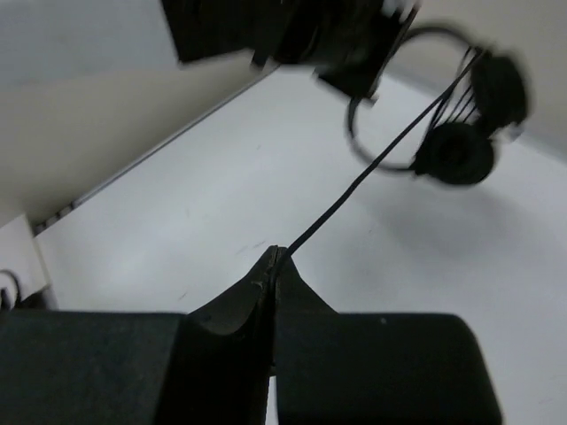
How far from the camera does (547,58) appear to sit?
0.463m

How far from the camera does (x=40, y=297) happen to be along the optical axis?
1.777 feet

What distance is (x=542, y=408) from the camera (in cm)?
34.6

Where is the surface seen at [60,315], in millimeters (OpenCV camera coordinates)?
(-23, 11, 34)

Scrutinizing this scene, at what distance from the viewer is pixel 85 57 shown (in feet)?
0.643

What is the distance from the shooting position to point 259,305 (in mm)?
85

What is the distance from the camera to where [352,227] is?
1.645 feet

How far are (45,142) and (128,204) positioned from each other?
0.176m

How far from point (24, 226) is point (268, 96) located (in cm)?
51.7

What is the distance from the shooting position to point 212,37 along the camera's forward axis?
0.203m

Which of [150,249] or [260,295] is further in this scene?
[150,249]

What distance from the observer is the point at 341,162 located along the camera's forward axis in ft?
1.878

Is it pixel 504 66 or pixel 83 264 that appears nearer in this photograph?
pixel 504 66

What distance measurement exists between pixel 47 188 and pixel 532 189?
0.810 m

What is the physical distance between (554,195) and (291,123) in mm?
425

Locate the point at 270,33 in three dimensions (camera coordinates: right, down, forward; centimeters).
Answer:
(-1.3, -10.9, 21.3)

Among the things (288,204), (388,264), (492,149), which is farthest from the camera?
(288,204)

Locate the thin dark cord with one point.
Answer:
(343, 198)
